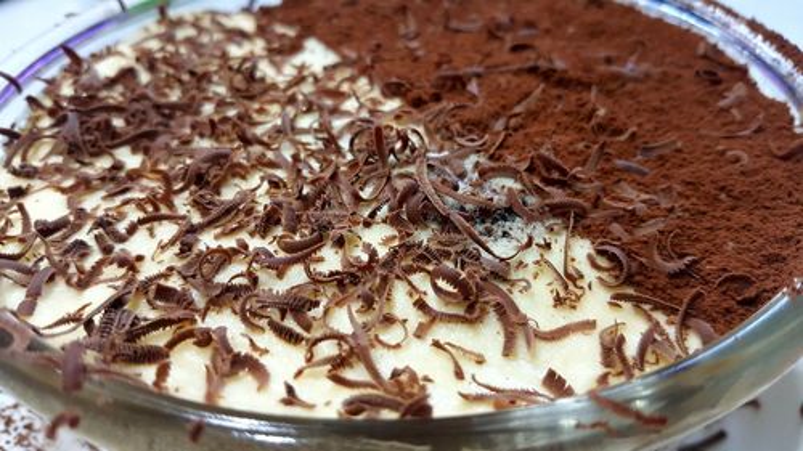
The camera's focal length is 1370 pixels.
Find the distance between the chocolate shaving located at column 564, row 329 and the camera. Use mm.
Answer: Approximately 329 millimeters.
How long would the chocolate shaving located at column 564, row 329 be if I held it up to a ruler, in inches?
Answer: 0.6 inches end to end.
